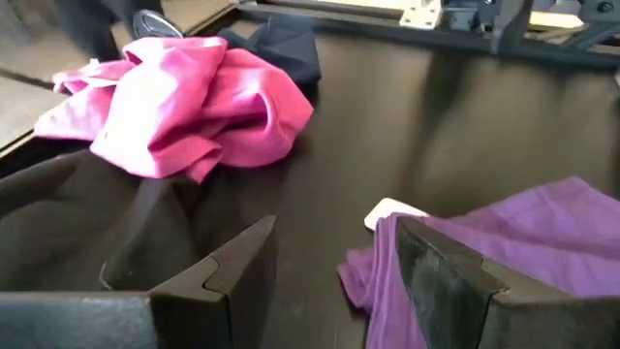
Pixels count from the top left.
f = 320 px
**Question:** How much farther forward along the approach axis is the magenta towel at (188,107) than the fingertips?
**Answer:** 6.0 in.

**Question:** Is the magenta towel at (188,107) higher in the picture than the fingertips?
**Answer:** Yes.

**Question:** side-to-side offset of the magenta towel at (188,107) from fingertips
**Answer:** Left by 4.2 in.

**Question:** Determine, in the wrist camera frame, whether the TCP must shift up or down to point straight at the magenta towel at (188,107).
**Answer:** Up.

